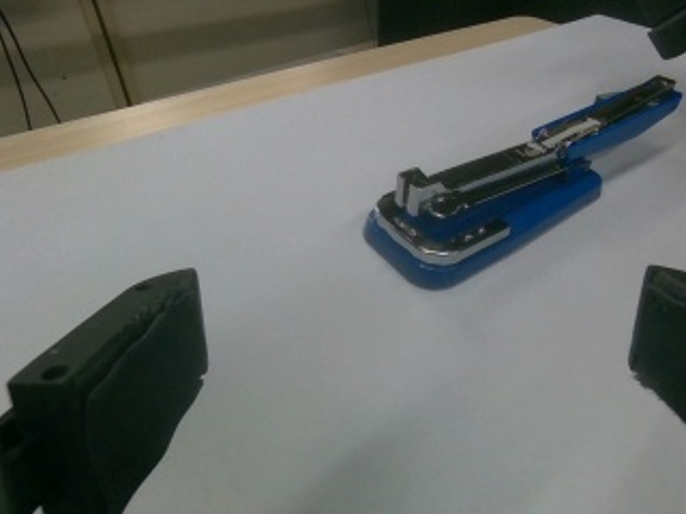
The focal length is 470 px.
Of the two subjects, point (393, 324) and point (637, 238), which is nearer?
point (393, 324)

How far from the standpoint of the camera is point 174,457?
14.9 centimetres

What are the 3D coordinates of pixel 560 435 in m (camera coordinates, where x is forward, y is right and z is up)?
(0.150, 0.073, -0.060)

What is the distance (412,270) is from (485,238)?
0.117 feet

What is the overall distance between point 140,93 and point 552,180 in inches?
53.69

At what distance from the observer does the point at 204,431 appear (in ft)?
0.511

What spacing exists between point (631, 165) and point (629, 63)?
0.645 feet

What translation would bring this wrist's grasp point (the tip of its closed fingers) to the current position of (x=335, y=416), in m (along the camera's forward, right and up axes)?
(0.047, -0.019, -0.048)

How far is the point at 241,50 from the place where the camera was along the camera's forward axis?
1448 mm

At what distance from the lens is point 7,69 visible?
109.9cm

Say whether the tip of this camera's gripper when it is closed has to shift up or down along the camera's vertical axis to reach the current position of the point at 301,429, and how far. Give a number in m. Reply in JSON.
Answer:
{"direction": "down", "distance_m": 0.051}

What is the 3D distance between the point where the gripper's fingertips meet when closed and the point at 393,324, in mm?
79

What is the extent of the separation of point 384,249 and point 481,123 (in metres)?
0.159

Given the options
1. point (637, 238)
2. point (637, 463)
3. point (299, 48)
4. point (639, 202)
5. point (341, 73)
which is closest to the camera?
point (637, 463)

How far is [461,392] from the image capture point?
0.164 m

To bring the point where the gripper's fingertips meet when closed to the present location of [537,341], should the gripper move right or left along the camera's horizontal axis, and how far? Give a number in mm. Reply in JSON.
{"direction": "right", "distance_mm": 60}

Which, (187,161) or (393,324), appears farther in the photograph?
(187,161)

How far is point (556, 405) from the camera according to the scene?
0.521 feet

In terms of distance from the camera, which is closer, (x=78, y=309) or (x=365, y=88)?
(x=78, y=309)

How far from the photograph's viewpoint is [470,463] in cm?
14.5

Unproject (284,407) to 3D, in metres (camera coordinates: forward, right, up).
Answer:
(0.162, -0.020, -0.052)

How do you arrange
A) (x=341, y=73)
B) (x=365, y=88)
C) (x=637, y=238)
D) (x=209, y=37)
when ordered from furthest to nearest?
1. (x=209, y=37)
2. (x=341, y=73)
3. (x=365, y=88)
4. (x=637, y=238)

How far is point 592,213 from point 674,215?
0.045 metres

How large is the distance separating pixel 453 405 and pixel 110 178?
22.5 centimetres

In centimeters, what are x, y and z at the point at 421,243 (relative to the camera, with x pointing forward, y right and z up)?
(20.1, 3.4, 0.6)

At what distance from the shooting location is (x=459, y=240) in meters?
0.202

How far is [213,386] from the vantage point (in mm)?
169
